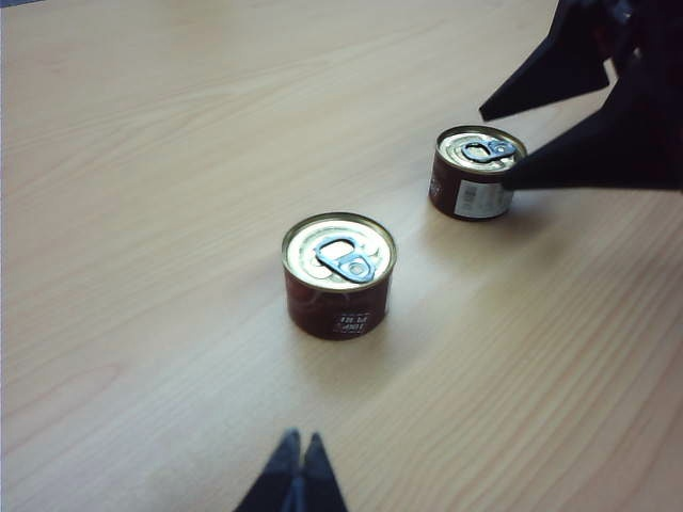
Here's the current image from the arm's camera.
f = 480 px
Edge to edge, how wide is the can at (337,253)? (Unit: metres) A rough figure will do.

0.05

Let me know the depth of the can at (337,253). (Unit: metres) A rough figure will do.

0.23

